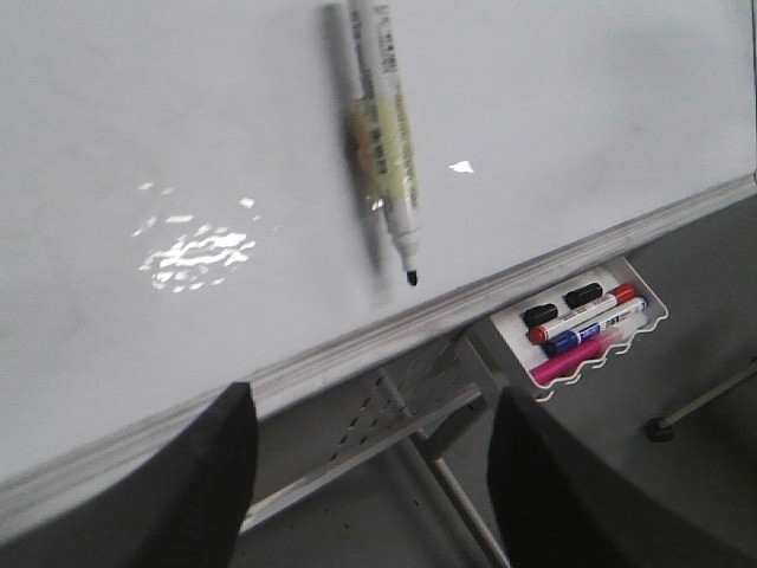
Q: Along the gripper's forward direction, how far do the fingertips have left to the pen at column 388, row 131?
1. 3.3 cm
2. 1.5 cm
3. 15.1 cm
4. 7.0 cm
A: 3
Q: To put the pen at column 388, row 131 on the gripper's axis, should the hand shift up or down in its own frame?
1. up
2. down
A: 1
